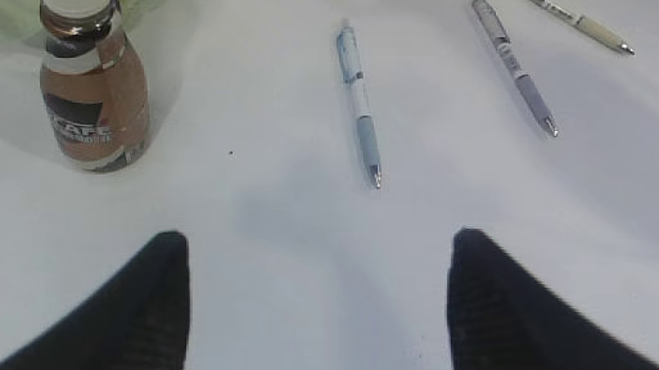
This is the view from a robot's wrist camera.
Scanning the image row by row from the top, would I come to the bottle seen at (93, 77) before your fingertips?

Yes.

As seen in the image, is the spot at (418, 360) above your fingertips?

No.

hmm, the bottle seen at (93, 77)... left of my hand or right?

Confirmed: left.

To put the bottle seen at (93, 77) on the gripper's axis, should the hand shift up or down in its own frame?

The gripper should go down.

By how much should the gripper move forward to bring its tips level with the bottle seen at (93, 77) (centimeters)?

It's 21.3 centimeters.

